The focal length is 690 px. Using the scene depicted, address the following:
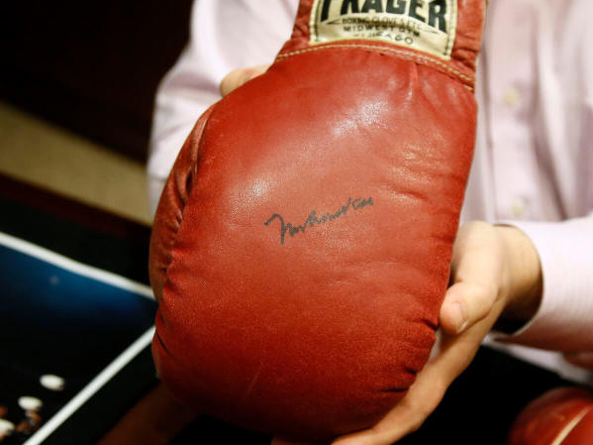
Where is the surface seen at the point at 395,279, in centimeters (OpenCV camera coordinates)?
(6, 3, 40)

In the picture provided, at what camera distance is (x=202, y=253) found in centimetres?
41

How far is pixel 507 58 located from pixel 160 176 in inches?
15.3

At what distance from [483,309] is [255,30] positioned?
1.42ft

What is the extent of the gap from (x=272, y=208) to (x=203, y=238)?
46 mm

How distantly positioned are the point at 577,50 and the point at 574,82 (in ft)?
0.11

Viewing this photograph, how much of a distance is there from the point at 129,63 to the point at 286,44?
117 cm

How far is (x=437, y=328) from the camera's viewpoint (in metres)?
0.43

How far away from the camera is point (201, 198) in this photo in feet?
1.38

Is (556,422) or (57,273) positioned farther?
(57,273)

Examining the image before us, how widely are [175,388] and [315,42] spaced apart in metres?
0.25

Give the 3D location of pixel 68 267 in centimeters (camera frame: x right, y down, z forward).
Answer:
(-23, 5, 69)

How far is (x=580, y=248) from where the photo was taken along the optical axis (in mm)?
572

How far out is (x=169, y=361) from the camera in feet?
1.37

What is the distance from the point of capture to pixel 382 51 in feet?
1.50

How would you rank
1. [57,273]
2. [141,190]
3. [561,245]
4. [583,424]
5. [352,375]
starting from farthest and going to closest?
[141,190] > [57,273] > [561,245] > [583,424] > [352,375]

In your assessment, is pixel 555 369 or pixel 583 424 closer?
pixel 583 424

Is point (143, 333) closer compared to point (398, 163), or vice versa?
point (398, 163)

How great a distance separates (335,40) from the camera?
1.54 ft

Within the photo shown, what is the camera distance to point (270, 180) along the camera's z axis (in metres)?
0.41

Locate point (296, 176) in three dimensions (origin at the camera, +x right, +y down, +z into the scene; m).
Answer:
(0.00, -0.03, 0.41)

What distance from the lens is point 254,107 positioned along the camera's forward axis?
1.44 ft

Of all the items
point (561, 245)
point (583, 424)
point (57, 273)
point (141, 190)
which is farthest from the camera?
point (141, 190)
